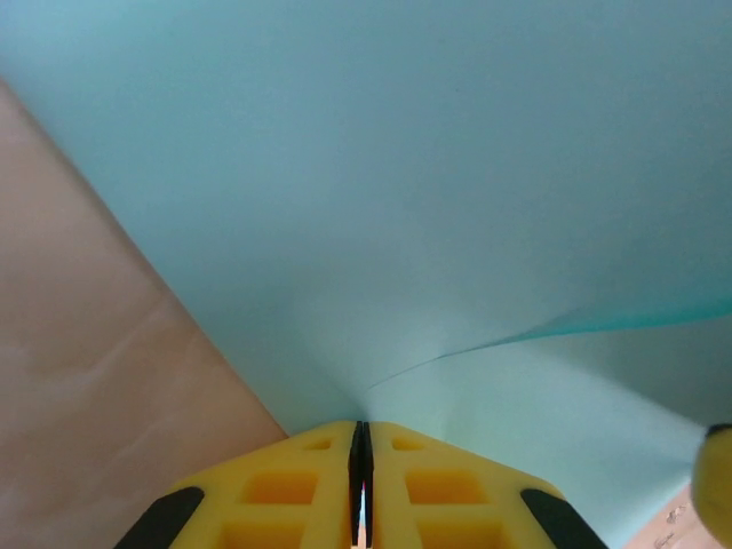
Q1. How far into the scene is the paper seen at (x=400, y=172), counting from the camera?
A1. Roughly 95 millimeters from the viewpoint.

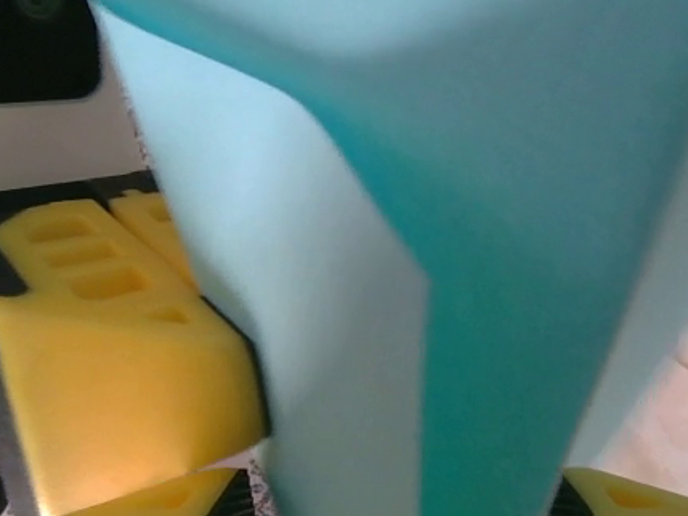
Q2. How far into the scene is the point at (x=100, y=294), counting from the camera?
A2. Roughly 96 millimeters from the viewpoint.

